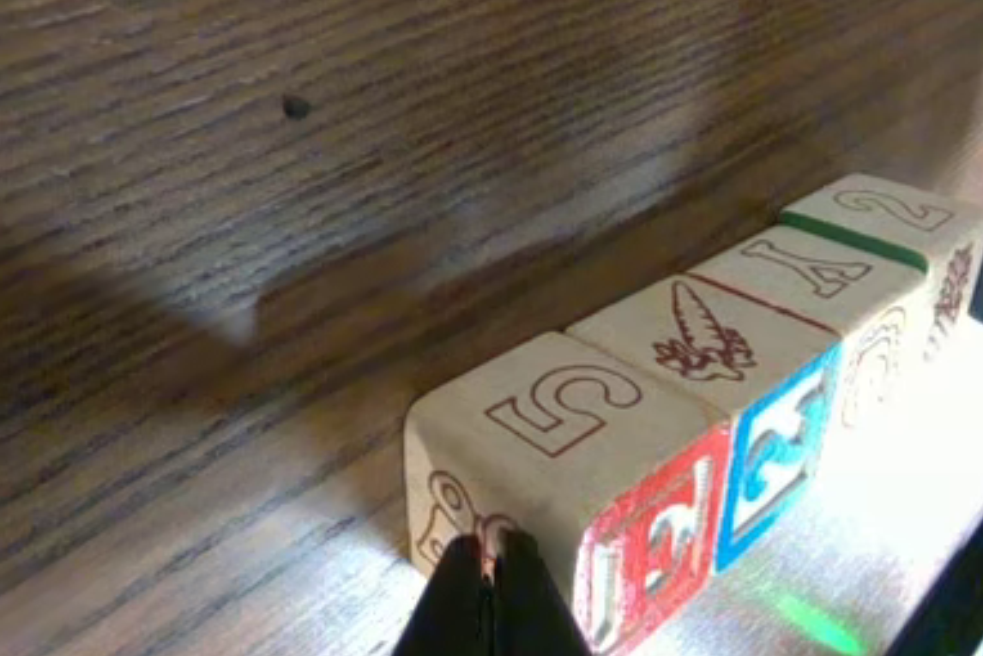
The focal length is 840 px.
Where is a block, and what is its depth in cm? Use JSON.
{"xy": [562, 448], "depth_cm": 10.1}
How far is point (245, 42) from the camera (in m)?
0.078
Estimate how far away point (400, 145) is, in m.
0.094
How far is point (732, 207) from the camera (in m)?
0.150
